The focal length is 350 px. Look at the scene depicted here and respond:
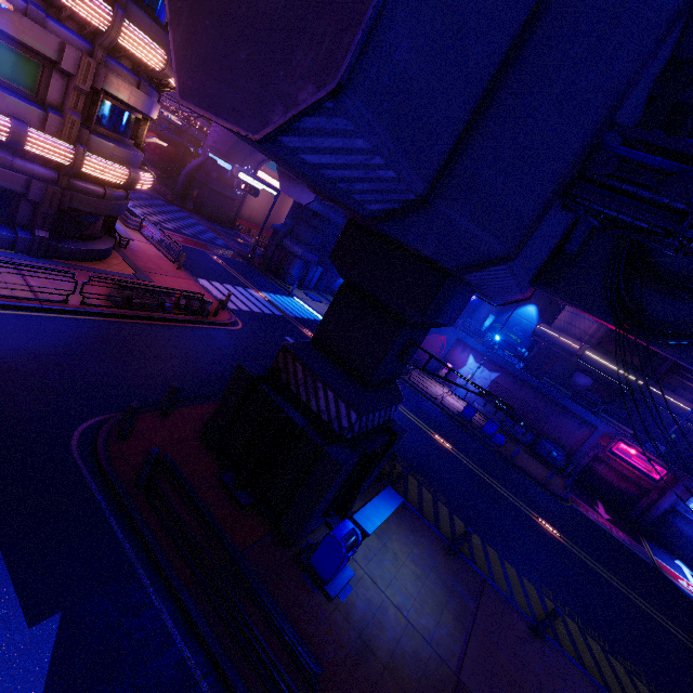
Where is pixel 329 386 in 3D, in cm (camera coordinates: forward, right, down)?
(862, -42, 98)

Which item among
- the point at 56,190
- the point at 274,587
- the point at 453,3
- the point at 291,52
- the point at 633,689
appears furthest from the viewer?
the point at 56,190

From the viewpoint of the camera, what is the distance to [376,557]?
9531 mm

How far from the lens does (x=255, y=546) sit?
26.1 feet

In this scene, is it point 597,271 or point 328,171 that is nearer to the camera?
point 328,171

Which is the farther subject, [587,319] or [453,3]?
[587,319]

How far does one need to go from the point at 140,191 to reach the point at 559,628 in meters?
47.4

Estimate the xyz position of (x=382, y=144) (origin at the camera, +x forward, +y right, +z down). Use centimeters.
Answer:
(429, 45, -250)

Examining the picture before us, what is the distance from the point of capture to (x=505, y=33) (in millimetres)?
4770

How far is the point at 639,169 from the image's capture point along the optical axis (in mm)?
5641

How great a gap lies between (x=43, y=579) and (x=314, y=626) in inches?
194

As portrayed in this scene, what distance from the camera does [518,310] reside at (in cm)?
4534

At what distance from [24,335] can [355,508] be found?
11269mm

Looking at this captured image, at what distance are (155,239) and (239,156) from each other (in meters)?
24.6

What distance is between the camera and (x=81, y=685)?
16.2ft

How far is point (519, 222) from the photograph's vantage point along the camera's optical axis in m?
6.17

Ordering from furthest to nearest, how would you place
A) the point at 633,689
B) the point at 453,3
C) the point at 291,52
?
the point at 633,689 > the point at 453,3 > the point at 291,52

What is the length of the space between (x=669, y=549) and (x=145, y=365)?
33.8 m

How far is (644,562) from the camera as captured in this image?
19.4 metres

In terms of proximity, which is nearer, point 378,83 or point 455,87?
point 378,83

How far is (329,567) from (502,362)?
2467 cm

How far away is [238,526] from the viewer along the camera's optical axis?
819 centimetres

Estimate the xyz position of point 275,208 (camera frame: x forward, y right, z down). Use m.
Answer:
(55.09, -11.28, -21.95)
